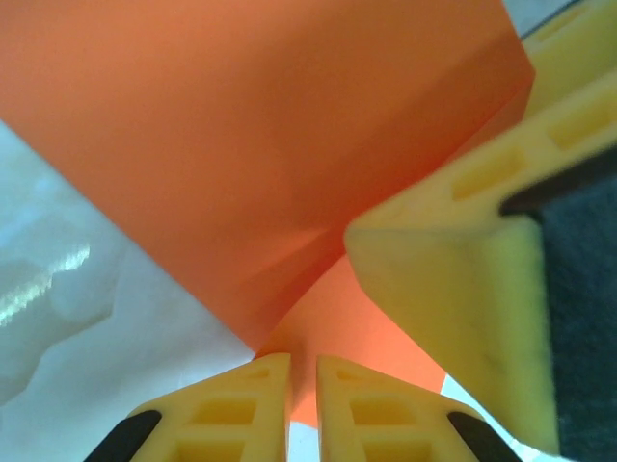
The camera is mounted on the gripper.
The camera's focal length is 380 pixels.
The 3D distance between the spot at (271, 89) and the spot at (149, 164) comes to 3.7 cm.
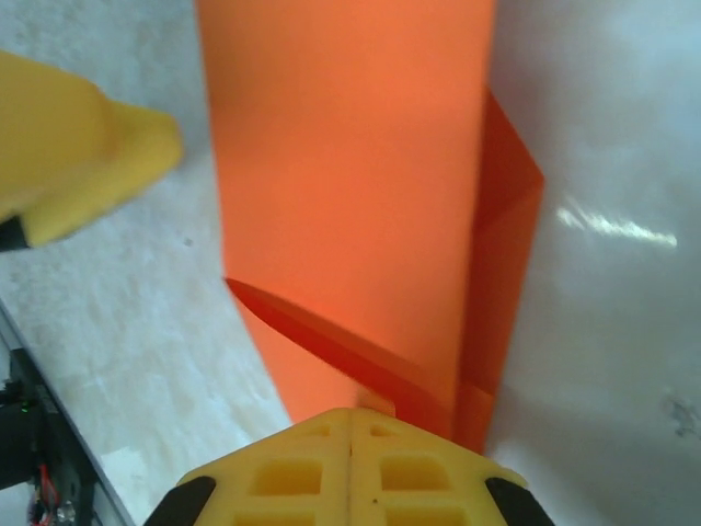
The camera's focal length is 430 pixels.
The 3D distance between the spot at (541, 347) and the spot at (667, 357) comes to 2.2 cm.
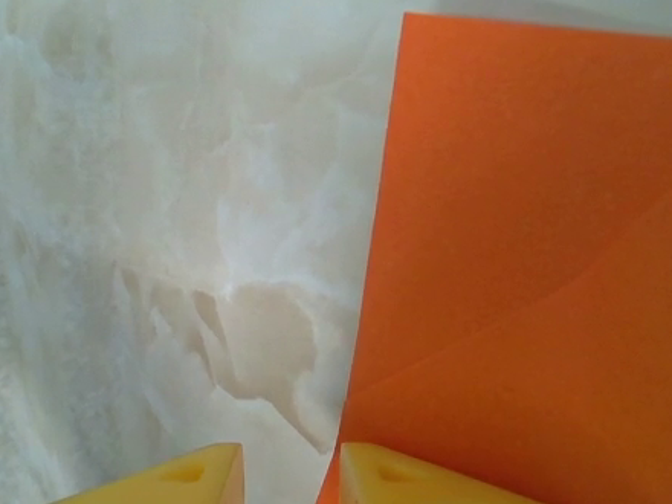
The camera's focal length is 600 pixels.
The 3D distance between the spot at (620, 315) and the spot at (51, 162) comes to 17.2 cm.
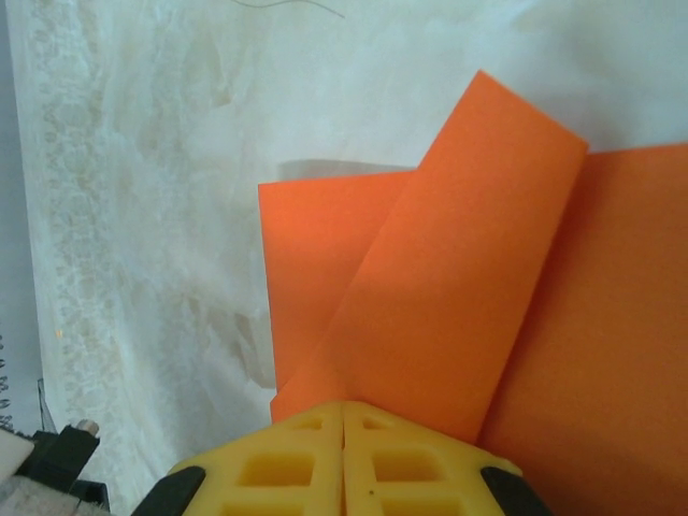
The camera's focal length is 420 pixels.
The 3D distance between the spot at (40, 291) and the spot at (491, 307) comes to 53.3 cm.
